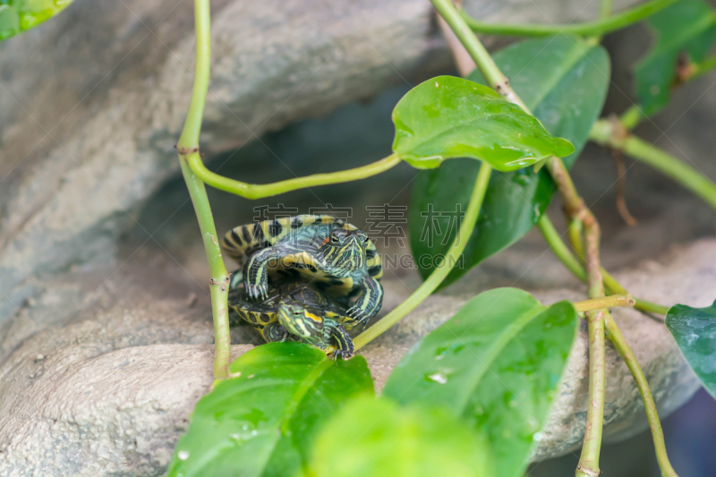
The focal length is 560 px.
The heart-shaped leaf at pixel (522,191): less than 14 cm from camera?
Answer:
No.
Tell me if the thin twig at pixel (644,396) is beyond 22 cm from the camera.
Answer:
No.
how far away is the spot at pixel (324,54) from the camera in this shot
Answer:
24.5 cm.
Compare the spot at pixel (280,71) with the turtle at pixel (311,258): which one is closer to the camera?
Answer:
The turtle at pixel (311,258).
